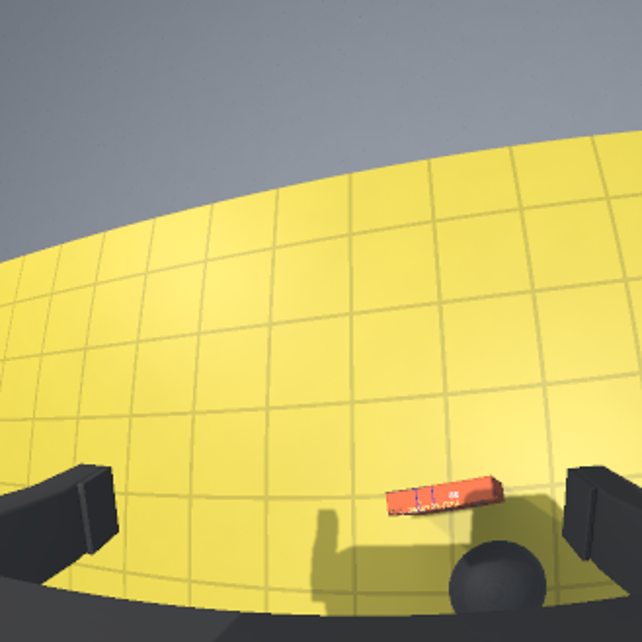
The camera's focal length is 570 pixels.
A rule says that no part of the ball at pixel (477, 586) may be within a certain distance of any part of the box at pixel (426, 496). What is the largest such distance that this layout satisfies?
2 centimetres.
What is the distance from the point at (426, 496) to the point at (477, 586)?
6 centimetres.
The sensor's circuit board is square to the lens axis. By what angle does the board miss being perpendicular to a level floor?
61 degrees.
